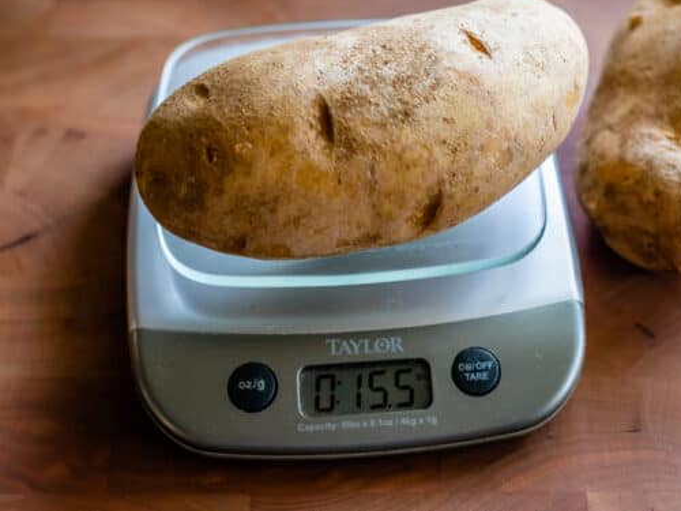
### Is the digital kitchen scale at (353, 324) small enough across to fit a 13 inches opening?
yep

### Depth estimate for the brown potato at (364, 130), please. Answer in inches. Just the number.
16

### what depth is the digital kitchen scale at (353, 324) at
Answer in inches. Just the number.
18

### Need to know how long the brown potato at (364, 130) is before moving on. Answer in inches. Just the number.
6

